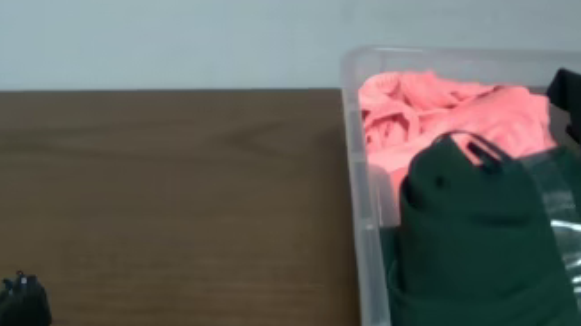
Query: Identify whether the pink cloth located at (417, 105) is left or right of the gripper in the image.
Result: right
Query: What is the depth value of the pink cloth?
Result: 15 inches
